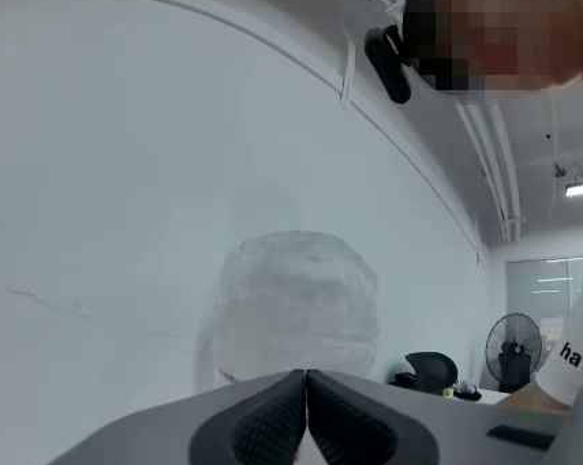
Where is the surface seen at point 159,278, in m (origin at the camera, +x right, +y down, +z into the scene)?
(-0.234, 0.074, 0.323)

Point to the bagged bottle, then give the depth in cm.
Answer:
[298,300], 22.0 cm

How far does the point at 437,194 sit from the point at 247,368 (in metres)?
1.545

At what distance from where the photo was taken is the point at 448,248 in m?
1.186

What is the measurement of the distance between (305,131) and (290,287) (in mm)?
559

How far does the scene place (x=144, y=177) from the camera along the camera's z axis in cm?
35.5

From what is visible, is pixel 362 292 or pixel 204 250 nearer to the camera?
pixel 362 292

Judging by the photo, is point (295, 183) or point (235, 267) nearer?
point (235, 267)

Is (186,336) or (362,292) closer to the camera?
(362,292)

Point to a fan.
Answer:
(518,349)

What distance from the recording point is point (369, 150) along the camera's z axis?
826 mm

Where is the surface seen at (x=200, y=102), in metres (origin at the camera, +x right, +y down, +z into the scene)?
(-0.221, -0.322, 0.457)

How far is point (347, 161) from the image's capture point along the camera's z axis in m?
0.717

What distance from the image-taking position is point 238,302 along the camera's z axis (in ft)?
0.752

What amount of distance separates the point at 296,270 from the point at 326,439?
177mm

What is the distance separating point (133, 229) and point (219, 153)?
0.807 feet

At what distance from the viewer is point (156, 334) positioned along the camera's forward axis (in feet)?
0.939

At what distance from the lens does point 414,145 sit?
3.833 feet

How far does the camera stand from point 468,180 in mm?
1890
